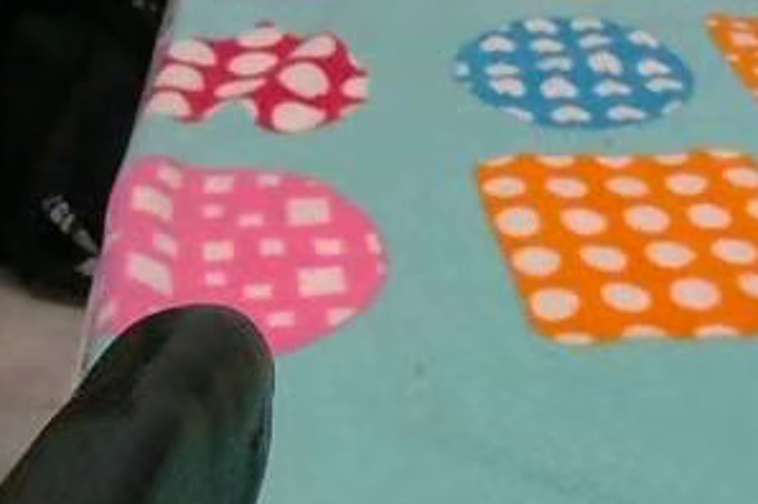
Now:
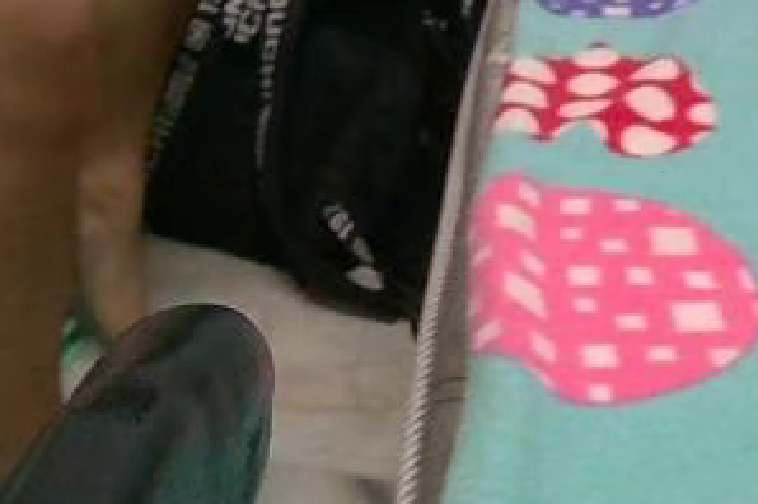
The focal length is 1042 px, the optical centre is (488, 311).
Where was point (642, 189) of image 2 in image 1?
[285, 164]
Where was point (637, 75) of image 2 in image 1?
[295, 52]
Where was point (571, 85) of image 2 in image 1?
[230, 65]
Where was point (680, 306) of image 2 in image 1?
[306, 272]
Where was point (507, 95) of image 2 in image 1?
[161, 78]
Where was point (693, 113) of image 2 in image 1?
[346, 87]
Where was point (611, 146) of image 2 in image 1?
[261, 123]
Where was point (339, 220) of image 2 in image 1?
[60, 211]
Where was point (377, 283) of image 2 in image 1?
hidden
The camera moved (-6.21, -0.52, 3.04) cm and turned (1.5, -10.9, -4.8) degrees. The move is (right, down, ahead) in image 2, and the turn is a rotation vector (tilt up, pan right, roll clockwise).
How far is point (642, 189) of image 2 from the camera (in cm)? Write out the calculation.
In image 1: (285, 164)
Lens distortion: small
With the camera's turn undone = (285, 164) rotated by (-1.5, 10.9, 4.8) degrees = (497, 186)
Shift in x = 497 - 642 = -145 px
Pixels from centre = 497 - 488 = 9 px
Depth = (focal length * move right - pixels from centre * move ahead) / shift = (1042 * (-6.21) - 9 * 3.04) / (-145) = (-6470.82 - 27.36) / (-145) = -6498.18 / (-145) = 44.8 cm
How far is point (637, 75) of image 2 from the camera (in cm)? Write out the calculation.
In image 1: (295, 52)
Lens distortion: small
With the camera's turn undone = (295, 52) rotated by (-1.5, 10.9, 4.8) degrees = (516, 78)
Shift in x = 516 - 637 = -121 px
Pixels from centre = 516 - 488 = 28 px
Depth = (focal length * move right - pixels from centre * move ahead) / shift = (1042 * (-6.21) - 28 * 3.04) / (-121) = (-6470.82 - 85.12) / (-121) = -6555.94 / (-121) = 54.2 cm
